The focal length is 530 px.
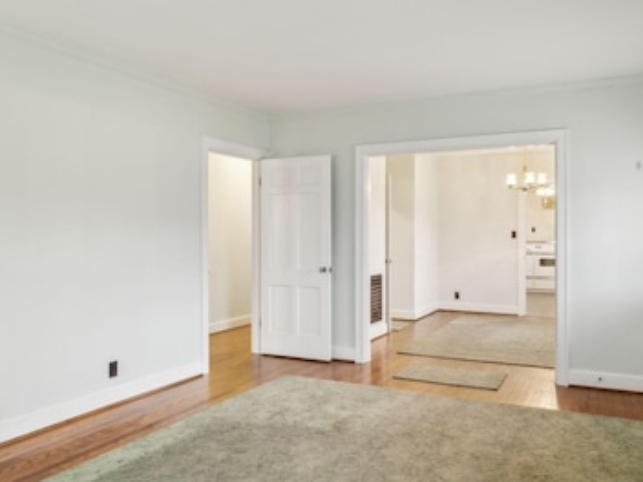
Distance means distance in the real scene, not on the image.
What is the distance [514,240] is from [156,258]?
18.6 ft

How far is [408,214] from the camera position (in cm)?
787

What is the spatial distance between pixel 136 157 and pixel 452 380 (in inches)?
128

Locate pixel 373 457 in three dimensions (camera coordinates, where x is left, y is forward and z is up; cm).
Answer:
(-31, 303, -125)

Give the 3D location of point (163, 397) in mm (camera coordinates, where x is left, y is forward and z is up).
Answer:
(1251, 4375, -1260)

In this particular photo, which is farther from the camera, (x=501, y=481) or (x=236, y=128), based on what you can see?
(x=236, y=128)

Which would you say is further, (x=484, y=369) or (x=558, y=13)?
(x=484, y=369)

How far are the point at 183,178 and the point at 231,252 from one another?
2.93 m

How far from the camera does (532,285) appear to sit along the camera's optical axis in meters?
10.4

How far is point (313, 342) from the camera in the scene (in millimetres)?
5462

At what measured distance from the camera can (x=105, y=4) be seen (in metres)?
3.12

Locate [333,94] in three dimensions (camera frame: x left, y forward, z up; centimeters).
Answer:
(-13, 487, 135)

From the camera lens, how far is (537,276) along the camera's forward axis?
33.9 feet

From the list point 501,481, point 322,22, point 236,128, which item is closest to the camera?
point 501,481

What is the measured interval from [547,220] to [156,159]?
346 inches

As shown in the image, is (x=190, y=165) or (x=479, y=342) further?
(x=479, y=342)

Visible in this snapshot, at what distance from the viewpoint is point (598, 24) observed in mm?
3126

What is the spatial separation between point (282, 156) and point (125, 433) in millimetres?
3197

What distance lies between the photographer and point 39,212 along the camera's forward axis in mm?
3692

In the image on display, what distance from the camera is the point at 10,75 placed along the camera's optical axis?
354 cm

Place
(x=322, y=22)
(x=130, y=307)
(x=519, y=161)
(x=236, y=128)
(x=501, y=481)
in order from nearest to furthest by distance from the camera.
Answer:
(x=501, y=481) < (x=322, y=22) < (x=130, y=307) < (x=236, y=128) < (x=519, y=161)

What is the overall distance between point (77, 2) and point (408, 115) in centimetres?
296

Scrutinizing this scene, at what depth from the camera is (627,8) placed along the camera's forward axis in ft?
9.48
